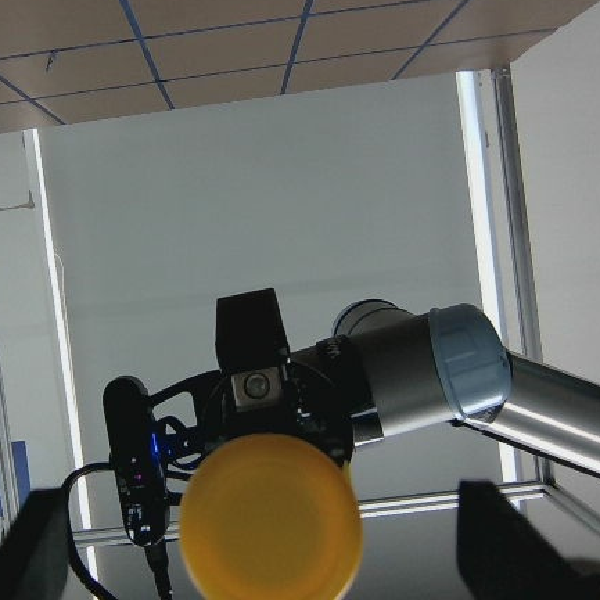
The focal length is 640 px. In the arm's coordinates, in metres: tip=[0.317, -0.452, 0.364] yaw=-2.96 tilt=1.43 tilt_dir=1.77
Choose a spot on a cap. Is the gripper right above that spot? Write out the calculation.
Cap: pixel (270, 523)
Going straight down, the gripper lands: above the picture
Error right in the picture ≈ 0.004 m
Error up in the picture ≈ -0.013 m
Picture right, in the arm's axes = (cos(yaw), sin(yaw)) = (cos(-2.96), sin(-2.96)) = (-0.984, -0.181)
Picture up, in the arm's axes = (-sin(yaw), cos(yaw)) = (0.181, -0.984)
Move = error right × picture right + error up × picture up = 0.004 × (-0.984, -0.181) + (-0.013) × (0.181, -0.984) = (-0.006, 0.012) m
New position = tip + move = (0.317, -0.452) + (-0.006, 0.012) = (0.311, -0.440) m
Distance to move = √((-0.006)² + 0.012²) = 0.013 m
Lined up (within 0.02 m)? 0.013 < 0.02, so yes
